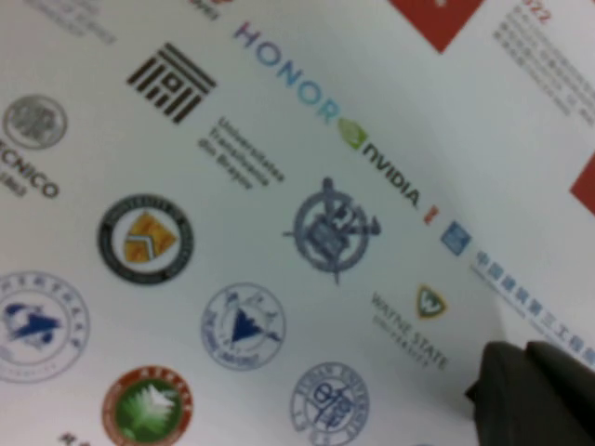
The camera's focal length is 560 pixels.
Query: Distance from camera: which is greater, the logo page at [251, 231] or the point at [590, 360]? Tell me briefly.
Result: The point at [590, 360], I'd say.
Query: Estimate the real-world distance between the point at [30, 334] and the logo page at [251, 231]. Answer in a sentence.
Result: My estimate is 0.045 m.
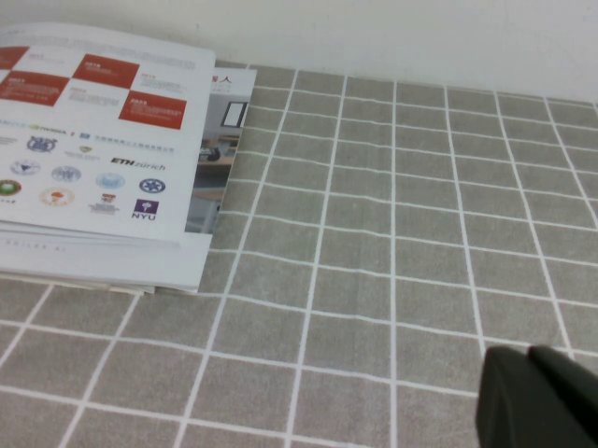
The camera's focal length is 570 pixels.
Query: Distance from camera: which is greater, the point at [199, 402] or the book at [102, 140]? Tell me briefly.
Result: The book at [102, 140], I'd say.
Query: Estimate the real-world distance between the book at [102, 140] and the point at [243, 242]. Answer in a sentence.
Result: My estimate is 0.137 m.
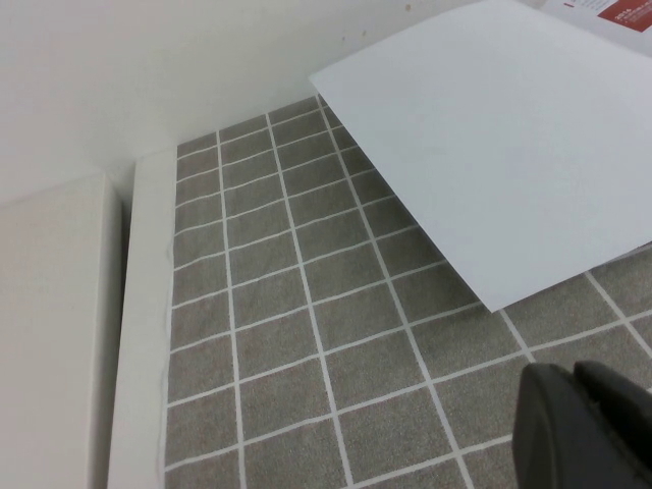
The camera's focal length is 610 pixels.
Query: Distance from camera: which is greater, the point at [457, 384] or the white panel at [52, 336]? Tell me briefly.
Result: The white panel at [52, 336], I'd say.
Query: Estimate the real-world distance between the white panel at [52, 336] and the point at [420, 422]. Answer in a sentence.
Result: My estimate is 0.284 m.
